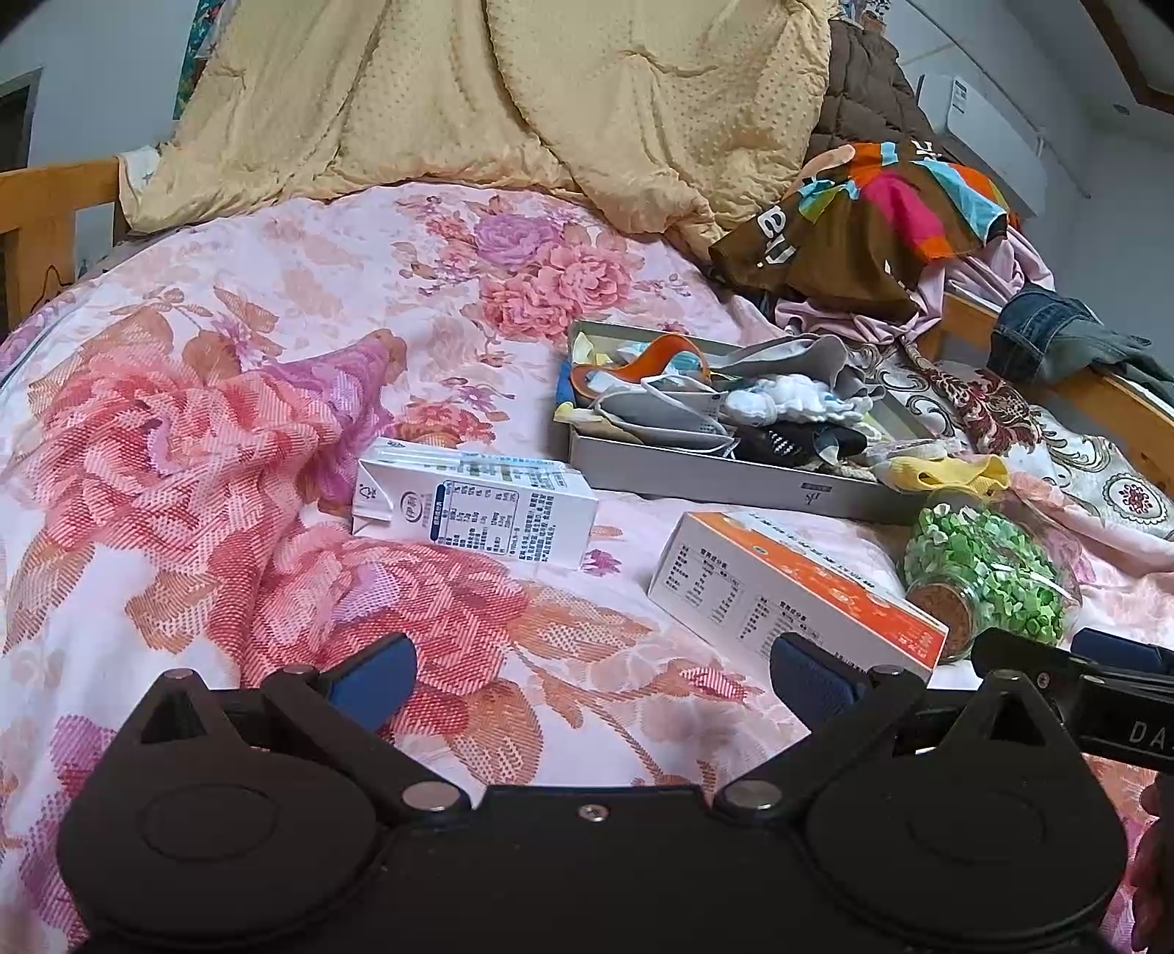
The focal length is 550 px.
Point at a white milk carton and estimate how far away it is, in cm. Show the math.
Pixel: (477, 503)
Edge pixels: (355, 488), (594, 520)
Apparent span = sqrt((594 - 355)^2 + (520 - 488)^2) = 241 px
True span: about 11.1 cm
Depth = focal length * true span / apparent span = 550 * 11.1 / 241 = 25.3 cm
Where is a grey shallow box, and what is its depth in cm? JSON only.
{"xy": [704, 481], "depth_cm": 35.3}
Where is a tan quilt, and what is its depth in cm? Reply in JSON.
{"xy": [477, 96], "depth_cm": 72.7}
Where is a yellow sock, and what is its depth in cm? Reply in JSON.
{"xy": [947, 470], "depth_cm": 32.6}
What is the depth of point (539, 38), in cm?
76.2
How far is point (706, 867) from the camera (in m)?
0.049
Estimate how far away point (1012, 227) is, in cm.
69.3
